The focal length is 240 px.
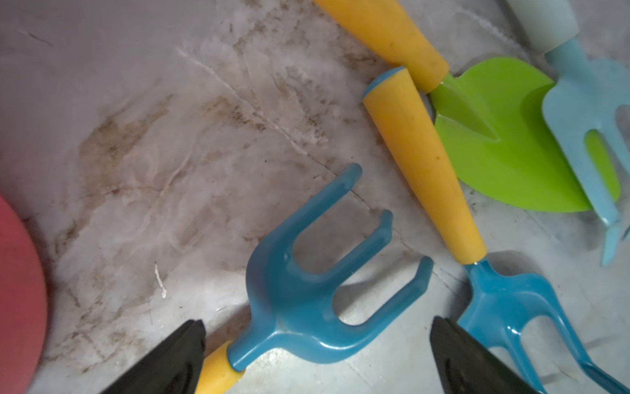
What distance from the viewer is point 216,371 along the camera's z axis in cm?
11.9

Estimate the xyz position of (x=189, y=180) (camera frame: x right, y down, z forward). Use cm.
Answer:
(-6.9, -0.9, 13.3)

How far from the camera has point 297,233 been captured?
0.13m

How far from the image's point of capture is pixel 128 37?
12.9 cm

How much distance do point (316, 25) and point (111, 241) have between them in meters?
0.16

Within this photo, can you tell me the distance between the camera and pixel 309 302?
11.7cm

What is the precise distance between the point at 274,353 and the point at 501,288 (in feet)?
0.44

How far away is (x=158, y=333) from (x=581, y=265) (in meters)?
0.25

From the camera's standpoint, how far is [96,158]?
13.1cm

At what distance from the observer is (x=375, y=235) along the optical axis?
12.8cm

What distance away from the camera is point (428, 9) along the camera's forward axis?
134mm

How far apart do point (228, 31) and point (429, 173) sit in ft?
0.42

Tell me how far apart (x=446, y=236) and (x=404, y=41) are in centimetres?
9.3

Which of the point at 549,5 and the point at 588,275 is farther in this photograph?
the point at 588,275

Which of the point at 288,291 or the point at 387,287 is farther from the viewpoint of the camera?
the point at 387,287

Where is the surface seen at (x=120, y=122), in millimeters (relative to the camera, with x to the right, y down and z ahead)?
(-104, -37, 131)

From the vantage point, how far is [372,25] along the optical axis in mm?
110

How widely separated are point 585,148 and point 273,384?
0.683ft

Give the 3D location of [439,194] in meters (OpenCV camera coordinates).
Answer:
(0.062, -0.001, 0.119)

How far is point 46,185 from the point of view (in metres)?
0.13
